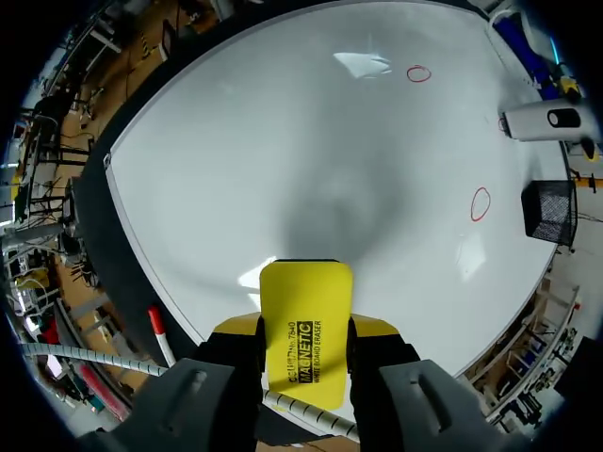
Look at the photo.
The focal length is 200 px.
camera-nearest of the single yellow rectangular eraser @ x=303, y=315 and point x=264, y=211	The single yellow rectangular eraser @ x=303, y=315.
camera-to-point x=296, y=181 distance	16 centimetres.
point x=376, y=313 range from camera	17 centimetres.
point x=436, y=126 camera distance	15 centimetres.
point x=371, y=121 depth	15 centimetres.
